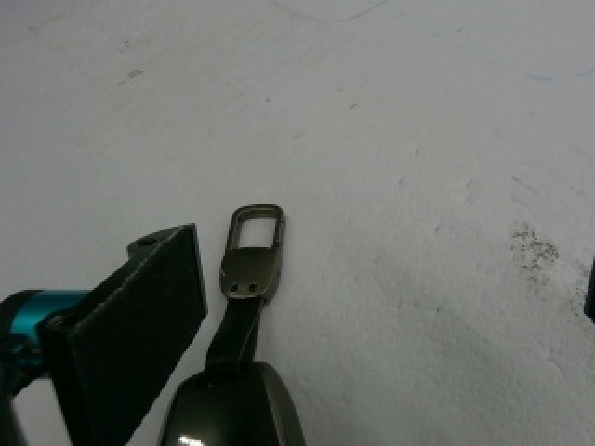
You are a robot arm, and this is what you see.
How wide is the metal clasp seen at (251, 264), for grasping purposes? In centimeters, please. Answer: ~2.1 cm
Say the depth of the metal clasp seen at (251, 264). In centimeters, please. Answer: ~14.5 cm
